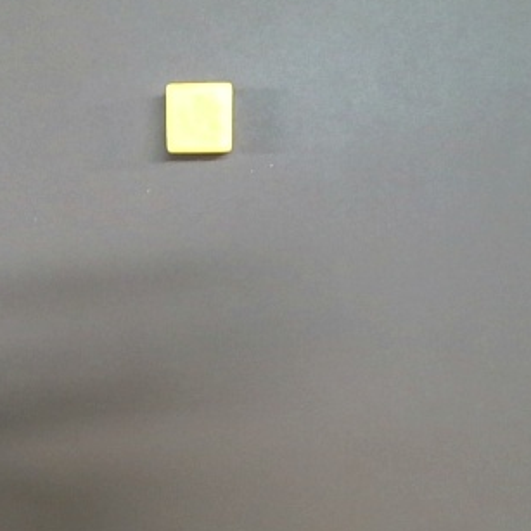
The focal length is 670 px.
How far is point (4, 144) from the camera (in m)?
0.560
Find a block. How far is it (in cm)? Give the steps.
Location: (201, 120)
Edges: (199, 82), (199, 156)
Span in pixels = 156 - 82 = 74 px
Physical span ≈ 5.4 cm
Depth = focal length · physical span / span in pixels = 670 · 5.4 / 74 = 48.9 cm
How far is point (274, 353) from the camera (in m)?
0.598
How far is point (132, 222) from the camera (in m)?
0.572
